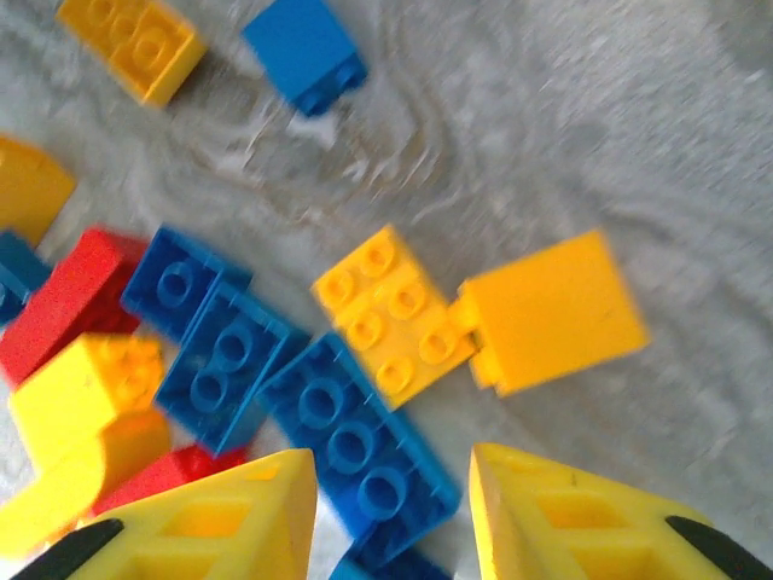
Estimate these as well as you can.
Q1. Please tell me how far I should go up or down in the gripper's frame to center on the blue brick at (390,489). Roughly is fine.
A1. 4 centimetres down

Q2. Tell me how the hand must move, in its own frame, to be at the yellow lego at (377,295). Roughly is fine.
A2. 0 centimetres to the left; 1 centimetre up; 6 centimetres forward

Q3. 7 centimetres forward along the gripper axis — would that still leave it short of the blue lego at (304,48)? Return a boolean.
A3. True

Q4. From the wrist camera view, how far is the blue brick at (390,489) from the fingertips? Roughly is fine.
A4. 5 centimetres

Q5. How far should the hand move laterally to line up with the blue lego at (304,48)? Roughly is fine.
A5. 3 centimetres to the left

